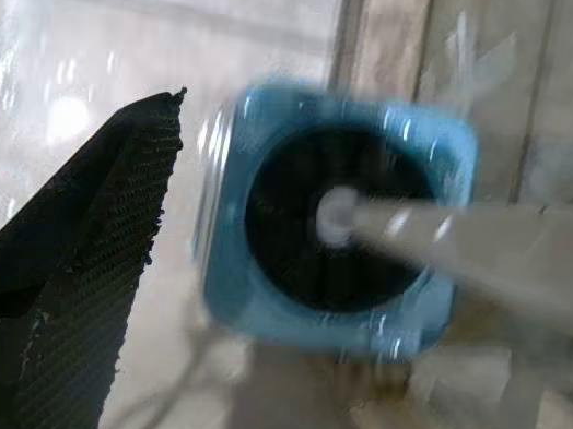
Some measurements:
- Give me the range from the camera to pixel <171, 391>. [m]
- 0.453 m.
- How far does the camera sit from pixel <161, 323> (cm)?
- 44.8 cm.
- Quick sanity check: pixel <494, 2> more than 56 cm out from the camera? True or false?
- False.
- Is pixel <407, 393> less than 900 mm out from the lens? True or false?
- True.
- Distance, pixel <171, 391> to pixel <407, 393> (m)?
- 0.150 m.
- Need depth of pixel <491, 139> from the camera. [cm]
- 44.8 cm.
